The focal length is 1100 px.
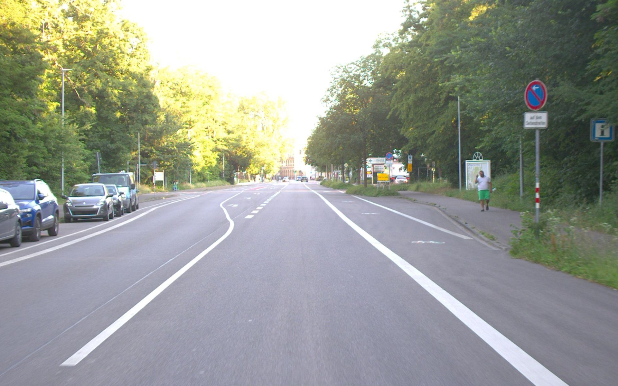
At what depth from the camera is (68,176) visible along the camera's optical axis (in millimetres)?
72405

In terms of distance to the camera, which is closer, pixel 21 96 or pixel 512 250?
pixel 512 250

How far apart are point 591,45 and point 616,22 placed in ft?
3.53

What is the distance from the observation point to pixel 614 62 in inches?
1149

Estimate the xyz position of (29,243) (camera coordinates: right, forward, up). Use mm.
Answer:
(-6625, 26302, -1277)

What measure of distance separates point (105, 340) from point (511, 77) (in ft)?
90.8

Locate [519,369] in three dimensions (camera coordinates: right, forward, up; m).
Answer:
(1.75, 9.06, -1.47)

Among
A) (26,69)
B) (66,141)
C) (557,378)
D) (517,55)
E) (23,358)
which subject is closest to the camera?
(557,378)

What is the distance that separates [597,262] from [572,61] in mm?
16854

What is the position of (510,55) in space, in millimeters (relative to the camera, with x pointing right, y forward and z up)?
(6805, 36851, 4425)

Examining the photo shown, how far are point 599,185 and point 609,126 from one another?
4.77 metres

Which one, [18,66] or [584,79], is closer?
[584,79]

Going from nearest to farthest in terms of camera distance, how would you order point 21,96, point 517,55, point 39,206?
point 39,206
point 517,55
point 21,96

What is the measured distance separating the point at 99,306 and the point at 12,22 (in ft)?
115

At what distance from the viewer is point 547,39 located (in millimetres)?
33816

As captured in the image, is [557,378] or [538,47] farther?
[538,47]

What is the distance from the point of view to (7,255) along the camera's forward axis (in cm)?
2367

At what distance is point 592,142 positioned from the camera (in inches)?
1529

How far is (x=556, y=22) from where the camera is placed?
35.1 metres

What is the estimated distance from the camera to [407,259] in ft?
69.4

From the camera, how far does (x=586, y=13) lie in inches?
1346

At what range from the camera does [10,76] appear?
46510 millimetres

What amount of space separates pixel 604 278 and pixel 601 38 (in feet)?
61.1
